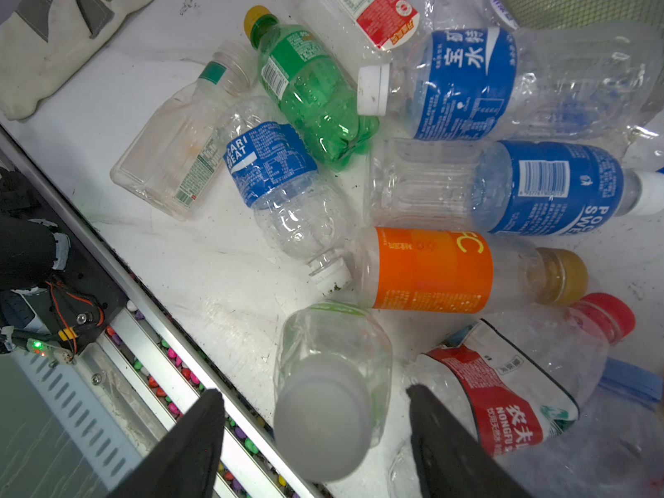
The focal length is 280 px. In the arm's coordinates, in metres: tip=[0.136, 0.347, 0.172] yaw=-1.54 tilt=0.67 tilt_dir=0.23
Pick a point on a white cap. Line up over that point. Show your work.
White cap: pixel (326, 401)
Where the gripper would land: (310, 401)
Error right in the image: about 0.006 m
Error up in the image: about 0.003 m
Image right, in the arm's axes = (cos(yaw), sin(yaw)) = (cos(-1.54), sin(-1.54)) = (0.031, -1.000)
Image up, in the arm's axes = (-sin(yaw), cos(yaw)) = (1.000, 0.031)
Move = error right * image right + error up * image up = 0.006 * (0.031, -1.000) + 0.003 * (1.000, 0.031) = (0.003, -0.006) m
Goal = tip + move = (0.136, 0.347) + (0.003, -0.006) = (0.139, 0.341) m
Length of the move = sqrt(0.003^2 + (-0.006)^2) = 0.007 m
Lined up already (within 0.02 m)? 0.007 < 0.02, so yes
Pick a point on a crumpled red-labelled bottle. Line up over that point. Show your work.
Crumpled red-labelled bottle: pixel (514, 388)
Where the gripper would land: (310, 401)
Error right in the image: about 0.119 m
Error up in the image: about -0.023 m, ignoring height (the point only appears above the landing spot because of the viewpoint)
Image right, in the arm's axes = (cos(yaw), sin(yaw)) = (cos(-1.54), sin(-1.54)) = (0.031, -1.000)
Image up, in the arm's axes = (-sin(yaw), cos(yaw)) = (1.000, 0.031)
Move = error right * image right + error up * image up = 0.119 * (0.031, -1.000) + (-0.023) * (1.000, 0.031) = (-0.019, -0.120) m
Goal = tip + move = (0.136, 0.347) + (-0.019, -0.120) = (0.117, 0.227) m
Length of the move = sqrt((-0.019)^2 + (-0.120)^2) = 0.121 m
Lined up already (within 0.02 m)? 0.121 >= 0.02, so no
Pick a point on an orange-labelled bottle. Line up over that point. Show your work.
Orange-labelled bottle: pixel (432, 269)
Where the gripper would land: (310, 401)
Error right in the image: about 0.069 m
Error up in the image: about 0.050 m
Image right, in the arm's axes = (cos(yaw), sin(yaw)) = (cos(-1.54), sin(-1.54)) = (0.031, -1.000)
Image up, in the arm's axes = (-sin(yaw), cos(yaw)) = (1.000, 0.031)
Move = error right * image right + error up * image up = 0.069 * (0.031, -1.000) + 0.050 * (1.000, 0.031) = (0.052, -0.067) m
Goal = tip + move = (0.136, 0.347) + (0.052, -0.067) = (0.188, 0.280) m
Length of the move = sqrt(0.052^2 + (-0.067)^2) = 0.085 m
Lined up already (within 0.02 m)? 0.085 >= 0.02, so no
